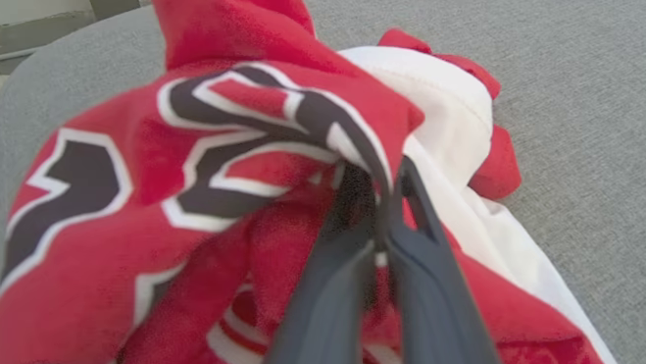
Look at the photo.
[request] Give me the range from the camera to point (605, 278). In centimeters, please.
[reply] about 15.6 centimeters
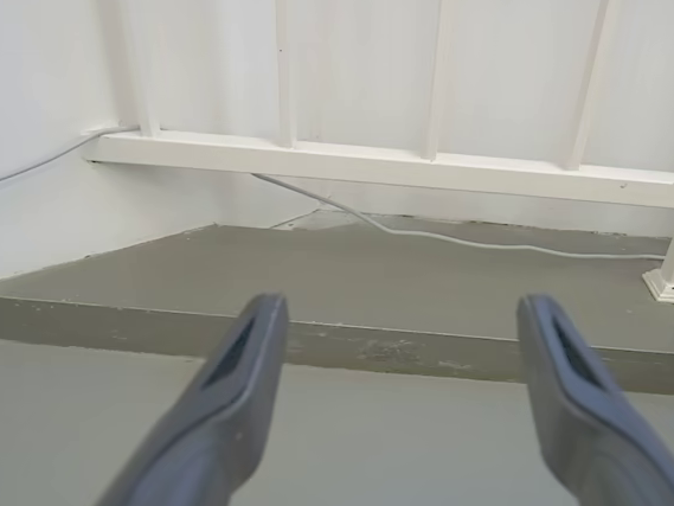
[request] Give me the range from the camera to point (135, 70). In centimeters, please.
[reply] about 77.2 centimeters
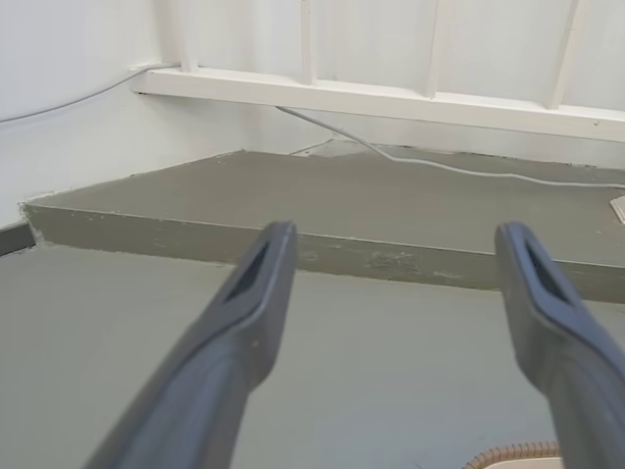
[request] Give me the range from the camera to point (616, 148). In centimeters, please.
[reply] about 96.2 centimeters
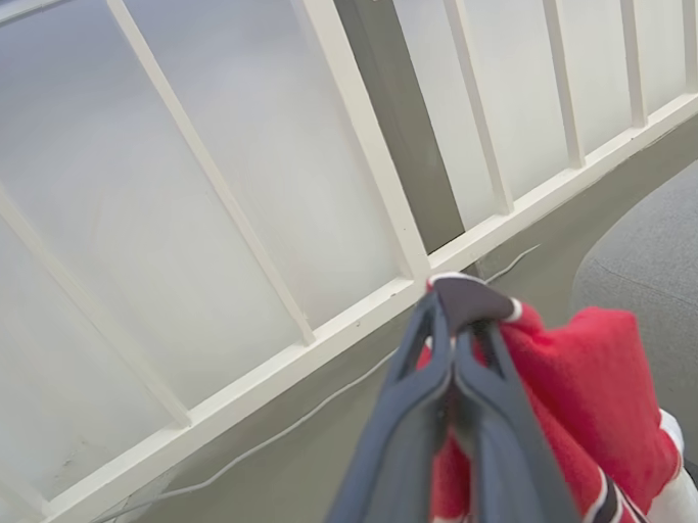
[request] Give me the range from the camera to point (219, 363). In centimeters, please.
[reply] about 97.6 centimeters
